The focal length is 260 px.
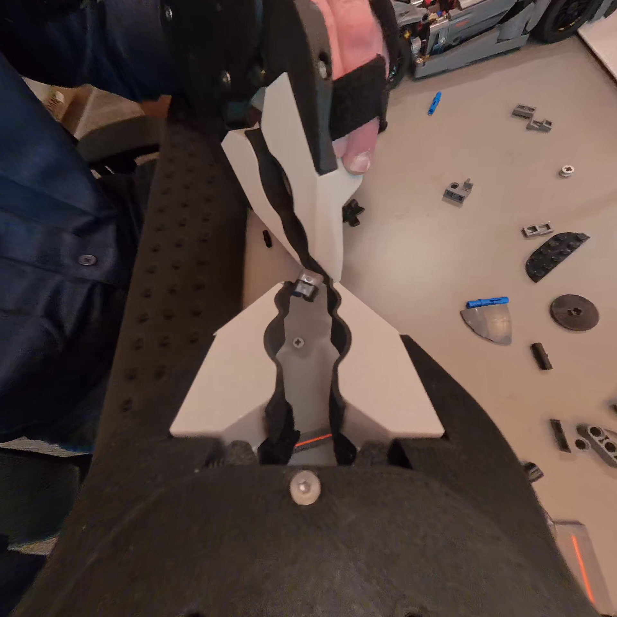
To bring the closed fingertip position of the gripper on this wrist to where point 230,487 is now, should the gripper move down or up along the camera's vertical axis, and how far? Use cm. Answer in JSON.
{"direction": "down", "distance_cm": 4.9}

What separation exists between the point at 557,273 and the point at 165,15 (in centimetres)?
26.7

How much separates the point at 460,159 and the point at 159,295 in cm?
27.4

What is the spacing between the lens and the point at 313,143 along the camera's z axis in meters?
0.113

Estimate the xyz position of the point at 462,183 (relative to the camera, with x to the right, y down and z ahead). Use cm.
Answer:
(12.6, -10.2, 21.2)

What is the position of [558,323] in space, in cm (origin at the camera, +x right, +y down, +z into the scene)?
(15.6, 0.9, 16.1)

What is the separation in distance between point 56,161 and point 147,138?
30.4 centimetres

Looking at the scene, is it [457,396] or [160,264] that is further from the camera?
[160,264]

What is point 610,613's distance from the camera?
4.53 inches

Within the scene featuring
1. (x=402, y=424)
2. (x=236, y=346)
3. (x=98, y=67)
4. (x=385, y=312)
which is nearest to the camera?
(x=402, y=424)

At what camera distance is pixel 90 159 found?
491mm

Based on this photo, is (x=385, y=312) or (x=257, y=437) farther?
(x=385, y=312)

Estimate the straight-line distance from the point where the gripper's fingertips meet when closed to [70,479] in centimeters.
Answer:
35.0

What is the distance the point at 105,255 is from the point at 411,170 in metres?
0.298

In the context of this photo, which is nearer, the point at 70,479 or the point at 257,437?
the point at 257,437

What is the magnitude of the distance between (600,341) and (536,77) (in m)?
0.246

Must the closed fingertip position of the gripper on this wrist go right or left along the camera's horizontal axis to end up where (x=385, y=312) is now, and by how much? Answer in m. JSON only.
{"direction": "right", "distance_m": 0.055}

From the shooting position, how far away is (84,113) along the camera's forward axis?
73.16 inches

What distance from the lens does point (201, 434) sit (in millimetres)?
62

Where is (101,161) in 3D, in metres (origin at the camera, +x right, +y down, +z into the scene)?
(-0.395, -0.280, 0.494)

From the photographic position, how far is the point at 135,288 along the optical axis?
0.703 ft

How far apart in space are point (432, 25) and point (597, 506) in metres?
0.362

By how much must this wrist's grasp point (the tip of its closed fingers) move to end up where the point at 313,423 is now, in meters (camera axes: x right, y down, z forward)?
(0.003, 0.090, 0.017)

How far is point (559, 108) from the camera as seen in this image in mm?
219

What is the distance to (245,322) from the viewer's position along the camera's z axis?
100 millimetres

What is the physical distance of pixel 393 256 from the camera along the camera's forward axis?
0.660 feet

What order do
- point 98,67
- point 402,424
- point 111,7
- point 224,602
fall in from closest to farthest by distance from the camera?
1. point 224,602
2. point 402,424
3. point 111,7
4. point 98,67
